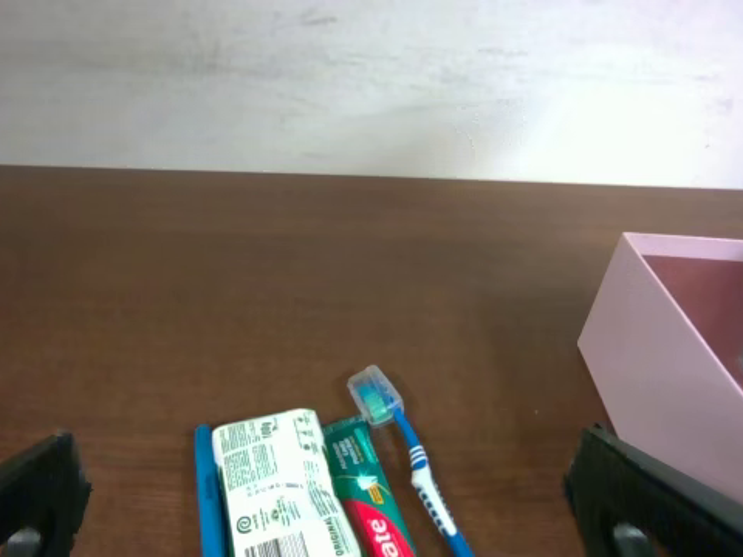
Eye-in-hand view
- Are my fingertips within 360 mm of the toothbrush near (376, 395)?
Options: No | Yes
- Yes
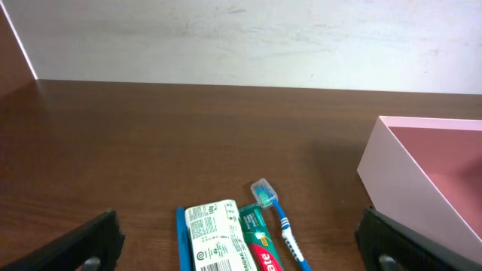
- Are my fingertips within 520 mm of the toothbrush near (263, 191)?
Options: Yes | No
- Yes
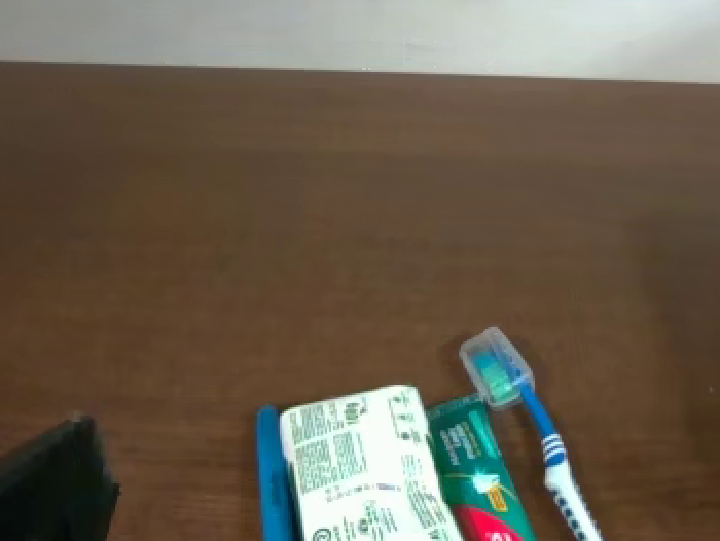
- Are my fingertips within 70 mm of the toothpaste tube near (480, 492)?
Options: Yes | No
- No
